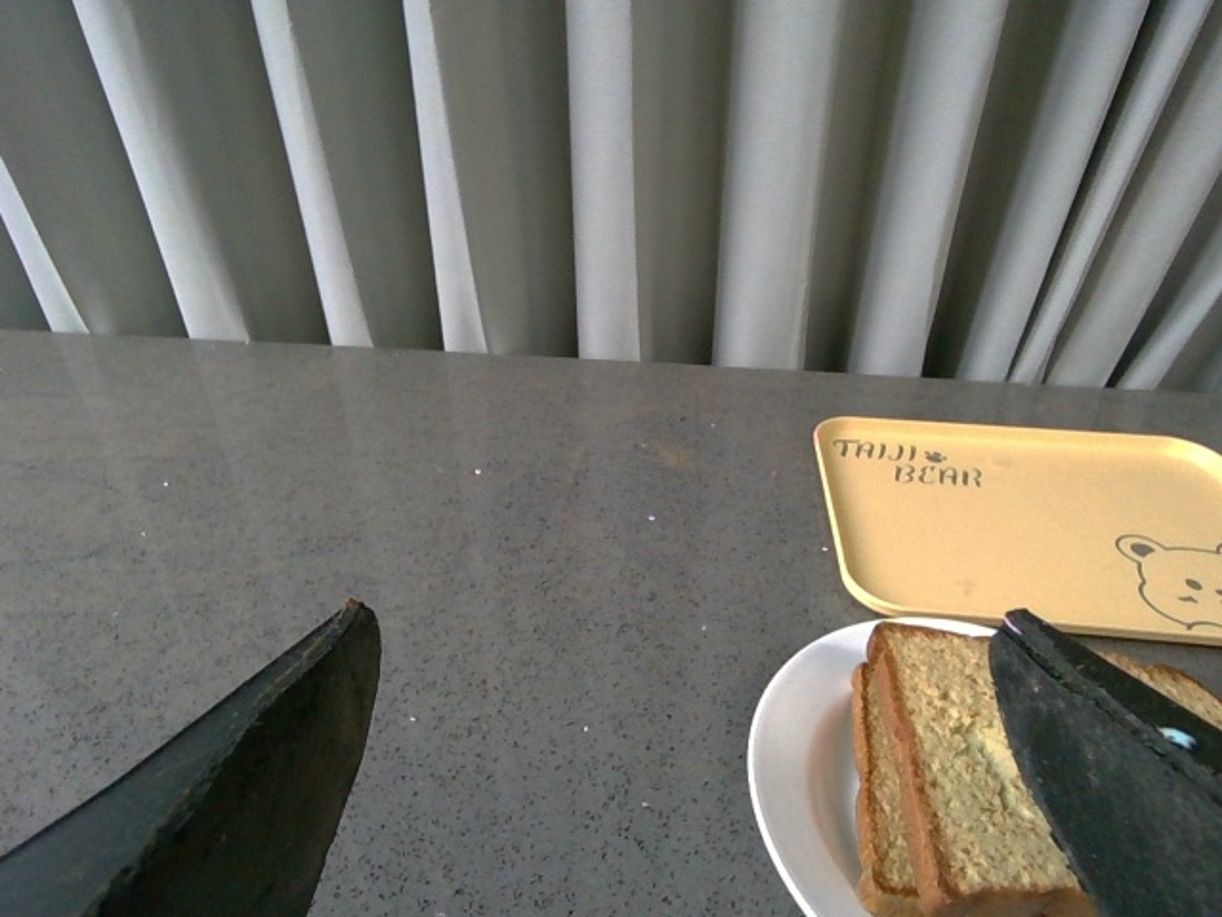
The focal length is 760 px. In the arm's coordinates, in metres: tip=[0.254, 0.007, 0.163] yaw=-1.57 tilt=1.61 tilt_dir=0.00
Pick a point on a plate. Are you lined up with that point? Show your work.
Plate: pixel (799, 746)
Going straight down, the gripper lands: below the image
Gap right in the image ≈ 0.081 m
Gap up in the image ≈ 0.160 m
Image right, in the arm's axes = (cos(yaw), sin(yaw)) = (cos(-1.57), sin(-1.57)) = (0.001, -1.000)
Image up, in the arm's axes = (-sin(yaw), cos(yaw)) = (1.000, 0.001)
Move = gap right × image right + gap up × image up = 0.081 × (0.001, -1.000) + 0.160 × (1.000, 0.001) = (0.160, -0.081) m
Goal = tip + move = (0.254, 0.007) + (0.160, -0.081) = (0.414, -0.074) m
Distance to move = √(0.160² + (-0.081)²) = 0.179 m
Lined up (within 0.02 m)? 0.179 ≥ 0.02, so no
